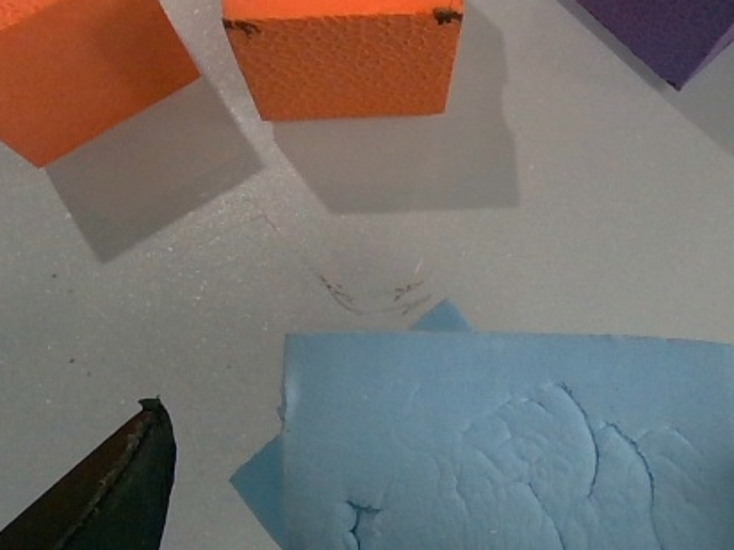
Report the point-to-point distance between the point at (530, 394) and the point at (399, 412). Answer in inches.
0.6
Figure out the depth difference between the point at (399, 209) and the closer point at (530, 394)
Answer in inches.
5.3
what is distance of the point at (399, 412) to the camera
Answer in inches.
3.5
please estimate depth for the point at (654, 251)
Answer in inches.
8.6
